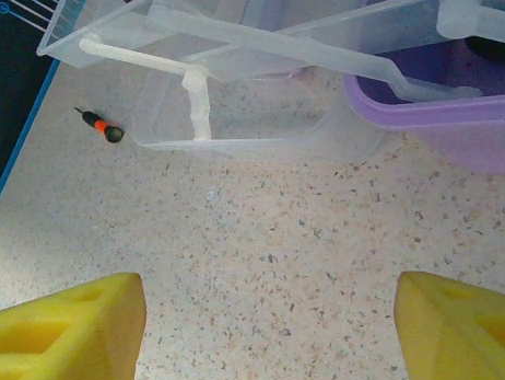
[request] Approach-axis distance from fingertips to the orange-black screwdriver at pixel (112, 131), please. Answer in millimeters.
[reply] 297 millimetres
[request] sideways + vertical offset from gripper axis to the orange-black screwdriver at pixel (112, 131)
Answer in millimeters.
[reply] Left 146 millimetres and down 104 millimetres
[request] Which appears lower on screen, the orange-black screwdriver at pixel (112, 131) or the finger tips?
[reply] The finger tips
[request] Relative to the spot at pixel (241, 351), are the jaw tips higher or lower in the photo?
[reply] Higher
